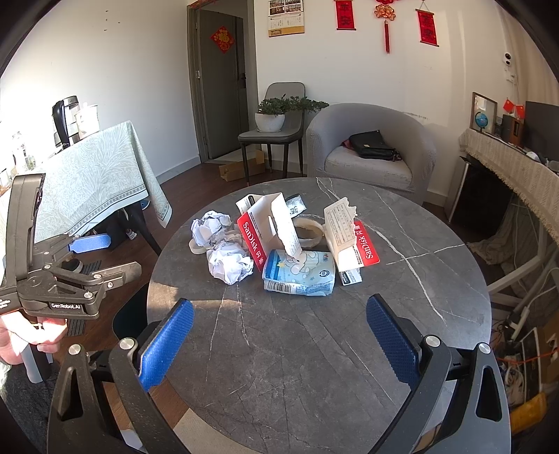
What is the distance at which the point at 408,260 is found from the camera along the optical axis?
25.0 cm

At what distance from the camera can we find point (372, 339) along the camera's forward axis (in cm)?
17.2

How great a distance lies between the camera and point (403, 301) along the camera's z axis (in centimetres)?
20.1

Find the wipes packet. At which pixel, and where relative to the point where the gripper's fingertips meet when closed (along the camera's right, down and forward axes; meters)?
[300, 272], offset (0.023, 0.004, 0.100)

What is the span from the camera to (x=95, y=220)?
20.22 inches

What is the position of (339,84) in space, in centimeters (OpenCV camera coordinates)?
(45.1, -113.2, 127.2)

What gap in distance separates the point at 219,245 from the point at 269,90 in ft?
5.69

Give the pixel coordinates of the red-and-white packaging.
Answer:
[269,227]

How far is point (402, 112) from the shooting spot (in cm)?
112.5

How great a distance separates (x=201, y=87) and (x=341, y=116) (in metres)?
1.68

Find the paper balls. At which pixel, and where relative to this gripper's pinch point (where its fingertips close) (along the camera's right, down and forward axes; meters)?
[227, 258], offset (-0.056, -0.011, 0.096)

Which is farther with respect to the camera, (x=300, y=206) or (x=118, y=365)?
(x=300, y=206)

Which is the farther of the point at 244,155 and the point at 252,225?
the point at 244,155

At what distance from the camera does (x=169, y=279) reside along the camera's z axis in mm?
241

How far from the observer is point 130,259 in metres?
1.03

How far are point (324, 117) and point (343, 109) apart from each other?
282mm

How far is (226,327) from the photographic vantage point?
0.19 m

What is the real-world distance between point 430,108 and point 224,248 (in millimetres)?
1678

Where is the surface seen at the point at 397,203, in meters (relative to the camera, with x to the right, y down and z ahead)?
(0.235, -0.064, 0.375)

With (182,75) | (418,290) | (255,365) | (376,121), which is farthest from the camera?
(182,75)
